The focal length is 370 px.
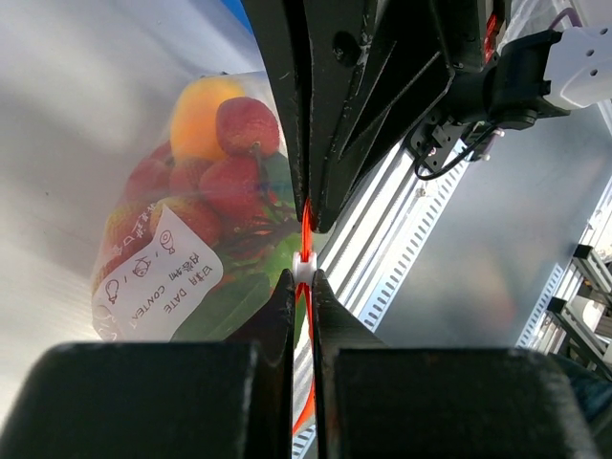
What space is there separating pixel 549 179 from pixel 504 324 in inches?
10.52

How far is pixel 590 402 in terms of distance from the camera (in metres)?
0.872

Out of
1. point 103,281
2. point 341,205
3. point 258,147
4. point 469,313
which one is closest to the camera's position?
point 341,205

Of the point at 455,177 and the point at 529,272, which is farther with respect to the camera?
the point at 529,272

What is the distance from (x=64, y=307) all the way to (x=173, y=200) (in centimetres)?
18.9

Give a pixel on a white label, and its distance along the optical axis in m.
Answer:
[158,273], 0.182 m

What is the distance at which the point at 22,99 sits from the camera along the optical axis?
0.910 feet

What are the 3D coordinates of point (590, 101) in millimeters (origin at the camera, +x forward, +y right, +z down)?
(344, 262, -122)

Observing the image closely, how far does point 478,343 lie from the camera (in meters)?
0.620

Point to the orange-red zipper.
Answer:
(306, 225)

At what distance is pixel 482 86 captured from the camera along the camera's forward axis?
426mm

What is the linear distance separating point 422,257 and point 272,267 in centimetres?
38.4

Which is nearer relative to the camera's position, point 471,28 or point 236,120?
point 471,28

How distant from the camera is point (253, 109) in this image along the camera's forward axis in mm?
223

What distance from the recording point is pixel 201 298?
17.3 centimetres

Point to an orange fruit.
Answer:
[196,110]

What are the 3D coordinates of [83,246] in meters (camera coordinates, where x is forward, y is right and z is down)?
(0.313, -0.190, 0.012)

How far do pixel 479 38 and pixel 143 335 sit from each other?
180mm

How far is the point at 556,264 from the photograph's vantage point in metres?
0.709

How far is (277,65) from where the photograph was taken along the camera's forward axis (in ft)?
0.391
